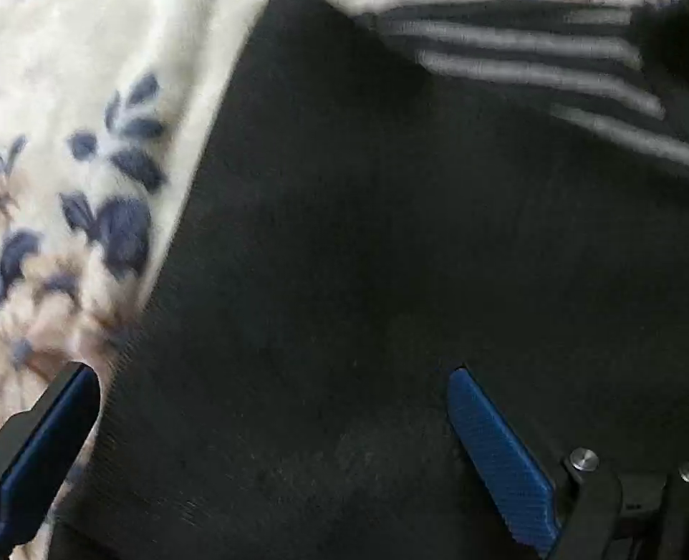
What's the camera depth reading for pixel (241,445)? Reply in plain English.
From the lens, pixel (241,445) is about 120 millimetres away.
Give a pixel on the floral blanket, and its distance along the optical axis in millimetres.
(16,111), 177 millimetres
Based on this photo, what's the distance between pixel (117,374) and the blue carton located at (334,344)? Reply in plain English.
I don't see any blue carton in this image.
Pick the nearer of pixel (300,162) and pixel (246,384). Reply in plain English.
From the camera's viewpoint, the closer of pixel (300,162) and pixel (246,384) is pixel (246,384).
